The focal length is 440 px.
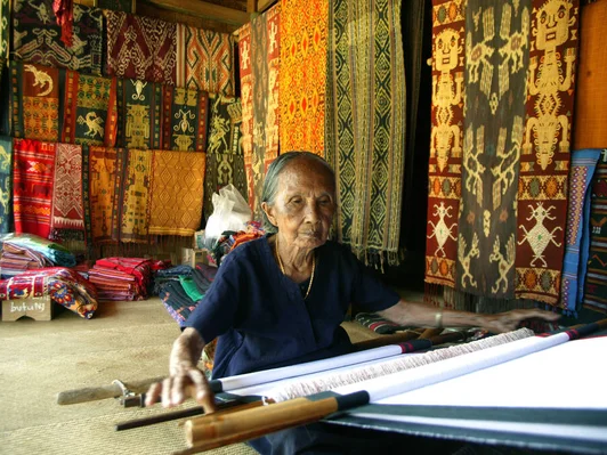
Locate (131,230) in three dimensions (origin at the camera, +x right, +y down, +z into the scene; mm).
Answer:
(-2003, 40, 5142)

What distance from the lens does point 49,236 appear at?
4728 millimetres

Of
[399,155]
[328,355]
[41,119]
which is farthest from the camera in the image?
[41,119]

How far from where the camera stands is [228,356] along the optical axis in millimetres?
1486

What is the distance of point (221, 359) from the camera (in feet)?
4.94

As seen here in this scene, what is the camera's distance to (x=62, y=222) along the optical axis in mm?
4764

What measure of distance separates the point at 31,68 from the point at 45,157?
0.93 meters

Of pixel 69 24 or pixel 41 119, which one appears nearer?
pixel 69 24

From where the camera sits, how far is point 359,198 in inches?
124

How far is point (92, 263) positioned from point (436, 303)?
392cm

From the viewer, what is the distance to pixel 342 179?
333 centimetres

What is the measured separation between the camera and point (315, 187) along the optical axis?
4.79 ft

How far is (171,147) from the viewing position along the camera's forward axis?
5.34m

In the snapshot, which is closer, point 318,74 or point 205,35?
point 318,74

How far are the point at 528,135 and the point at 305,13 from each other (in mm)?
2272

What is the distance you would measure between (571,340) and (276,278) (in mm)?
869

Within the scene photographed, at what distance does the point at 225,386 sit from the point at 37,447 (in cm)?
103

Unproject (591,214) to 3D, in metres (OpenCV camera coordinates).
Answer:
(1.32, -0.06, 2.03)

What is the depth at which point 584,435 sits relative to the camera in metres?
0.65

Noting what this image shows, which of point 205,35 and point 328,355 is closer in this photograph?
point 328,355

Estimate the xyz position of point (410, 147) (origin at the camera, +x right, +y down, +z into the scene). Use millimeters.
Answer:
(707, -530, 2933)

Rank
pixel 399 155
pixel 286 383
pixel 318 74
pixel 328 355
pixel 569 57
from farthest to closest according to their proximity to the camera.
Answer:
pixel 318 74
pixel 399 155
pixel 569 57
pixel 328 355
pixel 286 383

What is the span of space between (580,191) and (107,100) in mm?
4775
